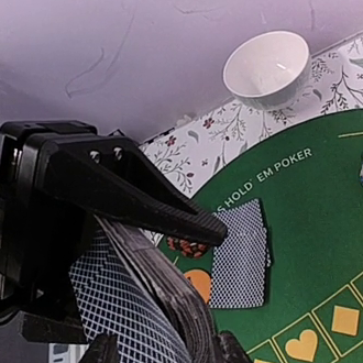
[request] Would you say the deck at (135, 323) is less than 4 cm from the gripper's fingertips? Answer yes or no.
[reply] yes
